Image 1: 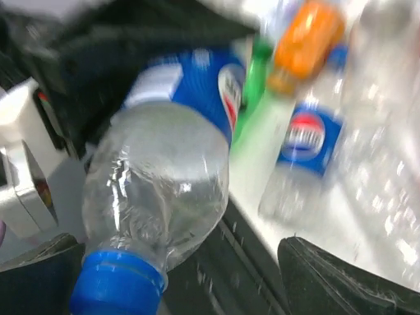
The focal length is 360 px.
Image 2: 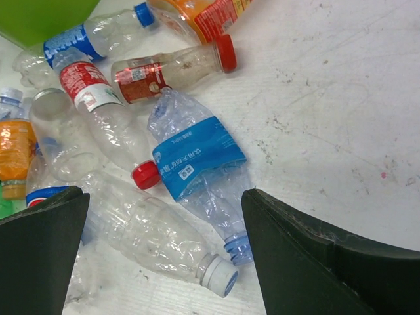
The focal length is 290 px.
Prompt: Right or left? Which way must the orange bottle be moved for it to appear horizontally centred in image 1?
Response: left

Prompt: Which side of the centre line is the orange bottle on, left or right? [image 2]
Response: left

